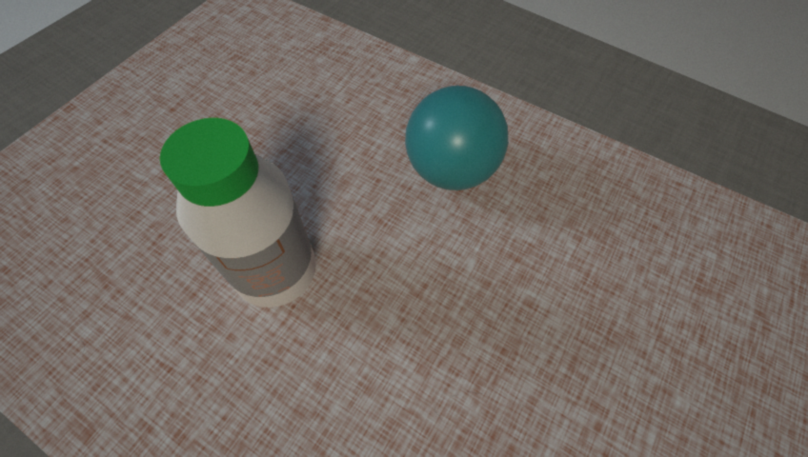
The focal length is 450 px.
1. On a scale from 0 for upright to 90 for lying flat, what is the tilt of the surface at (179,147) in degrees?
90°
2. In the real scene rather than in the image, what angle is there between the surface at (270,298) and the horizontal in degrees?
90°
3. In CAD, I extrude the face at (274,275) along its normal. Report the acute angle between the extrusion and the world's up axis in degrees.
90°
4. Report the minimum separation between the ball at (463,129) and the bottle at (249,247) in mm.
68 millimeters
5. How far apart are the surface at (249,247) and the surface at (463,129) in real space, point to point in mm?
115 millimeters
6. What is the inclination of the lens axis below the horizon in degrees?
61°
